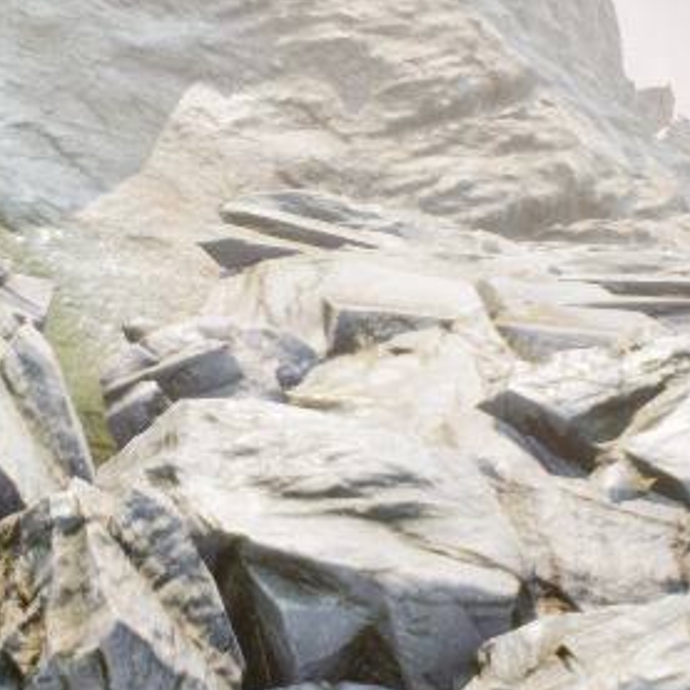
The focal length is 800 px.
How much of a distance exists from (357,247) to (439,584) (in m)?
15.3

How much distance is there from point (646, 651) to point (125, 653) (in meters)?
6.37

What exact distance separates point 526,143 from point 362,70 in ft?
29.4

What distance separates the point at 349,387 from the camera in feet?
60.9

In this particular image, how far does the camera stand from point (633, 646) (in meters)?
11.7

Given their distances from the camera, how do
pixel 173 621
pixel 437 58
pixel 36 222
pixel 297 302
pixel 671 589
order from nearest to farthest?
pixel 173 621
pixel 671 589
pixel 36 222
pixel 297 302
pixel 437 58

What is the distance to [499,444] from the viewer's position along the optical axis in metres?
17.2

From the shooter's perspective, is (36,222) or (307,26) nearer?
(36,222)

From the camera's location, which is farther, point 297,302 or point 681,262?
point 681,262

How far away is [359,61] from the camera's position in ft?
121

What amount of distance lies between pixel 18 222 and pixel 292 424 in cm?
882

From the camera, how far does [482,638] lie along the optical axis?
42.3ft

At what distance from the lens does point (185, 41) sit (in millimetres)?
30374

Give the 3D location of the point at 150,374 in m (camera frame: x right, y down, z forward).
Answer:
(-4.15, 0.61, 16.82)

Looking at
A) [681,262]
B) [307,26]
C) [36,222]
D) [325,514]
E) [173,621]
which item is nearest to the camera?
[173,621]

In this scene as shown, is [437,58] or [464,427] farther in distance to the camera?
[437,58]

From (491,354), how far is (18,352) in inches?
432

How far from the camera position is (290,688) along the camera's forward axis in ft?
37.7

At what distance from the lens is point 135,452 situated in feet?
48.0

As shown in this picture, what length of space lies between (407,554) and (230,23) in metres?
27.0

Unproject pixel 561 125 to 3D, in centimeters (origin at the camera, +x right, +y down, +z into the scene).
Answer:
(1130, -1200, 4451)

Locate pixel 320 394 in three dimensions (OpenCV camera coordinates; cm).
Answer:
(-66, 98, 1813)

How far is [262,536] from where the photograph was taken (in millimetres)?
12014
